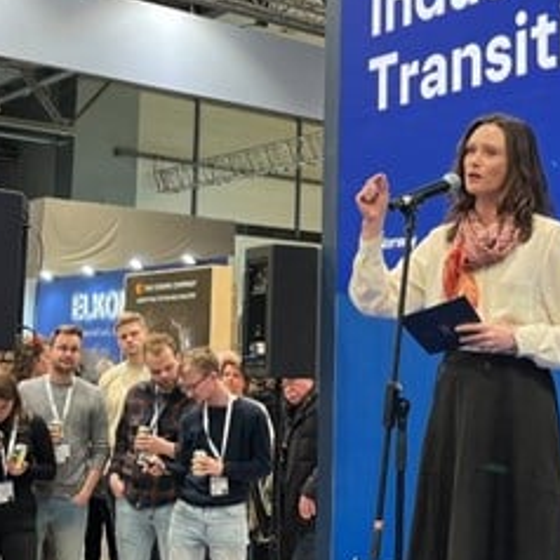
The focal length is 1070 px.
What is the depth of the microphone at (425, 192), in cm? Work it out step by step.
Edges: (391, 209), (459, 177)
Real size across the line of sight: about 14.3 cm
Size in the image = sqrt((459 - 391)^2 + (209 - 177)^2) = 75 px
Distance = focal length * real size / size in the image = 1070 * 14.3 / 75 = 204.0 cm
